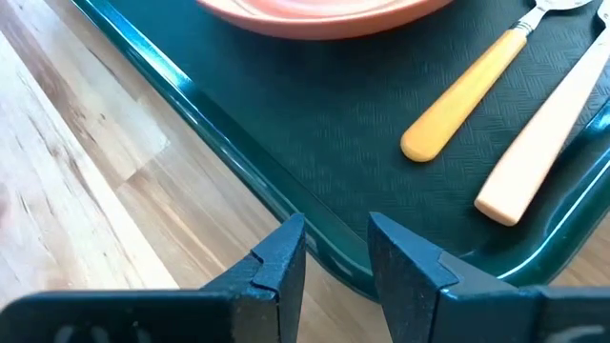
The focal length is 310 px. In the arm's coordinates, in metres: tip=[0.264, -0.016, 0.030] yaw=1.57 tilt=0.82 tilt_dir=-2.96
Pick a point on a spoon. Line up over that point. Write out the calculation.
Spoon: pixel (431, 131)
Spot straight below the gripper: (347, 245)
Error right in the picture ≈ 0.046 m
Error up in the picture ≈ 0.058 m
Picture right, in the arm's axes = (cos(yaw), sin(yaw)) = (cos(1.57), sin(1.57)) = (0.001, 1.000)
Picture up, in the arm's axes = (-sin(yaw), cos(yaw)) = (-1.000, 0.001)
Move = error right · picture right + error up · picture up = 0.046 · (0.001, 1.000) + 0.058 · (-1.000, 0.001) = (-0.058, 0.046) m
Goal = tip + move = (0.264, -0.016) + (-0.058, 0.046) = (0.206, 0.030) m
Length of the move = √((-0.058)² + 0.046²) = 0.074 m
Lined up before the move (within 0.02 m)? 0.074 ≥ 0.02, so no
